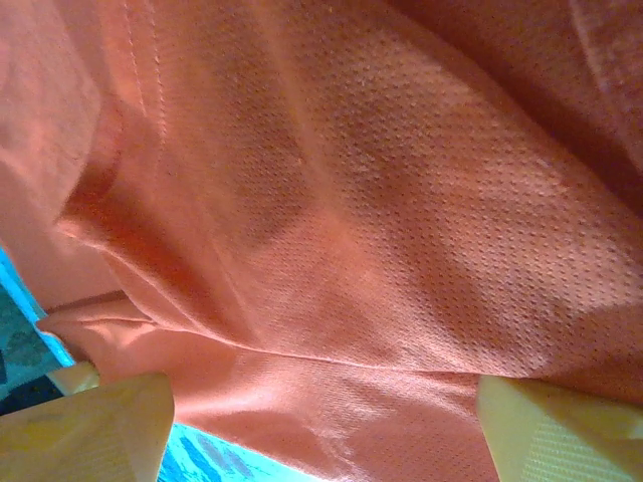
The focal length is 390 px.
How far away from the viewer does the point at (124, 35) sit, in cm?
It's 10.8 cm away.
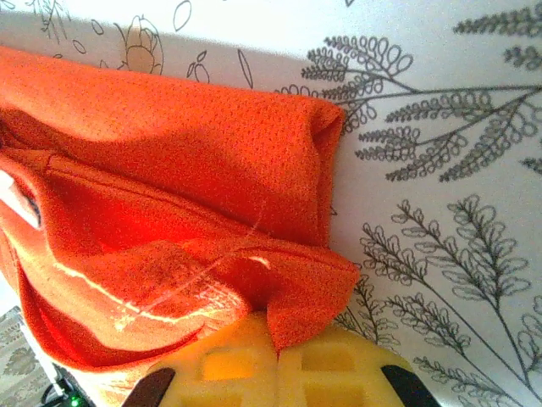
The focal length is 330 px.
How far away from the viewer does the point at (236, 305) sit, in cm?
It's 8.2 cm away.
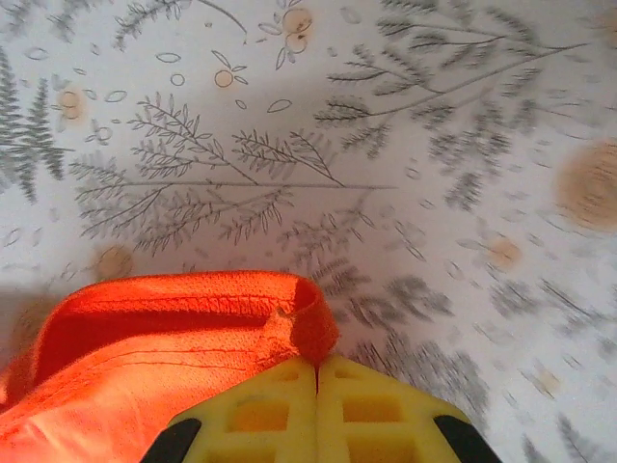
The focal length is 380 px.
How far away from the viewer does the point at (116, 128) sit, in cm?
It's 18.2 cm away.
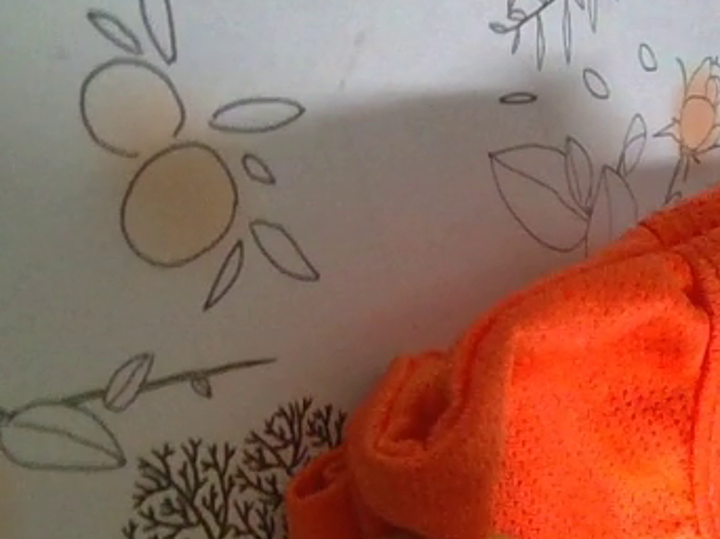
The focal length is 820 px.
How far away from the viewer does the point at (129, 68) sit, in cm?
It's 7.6 cm away.
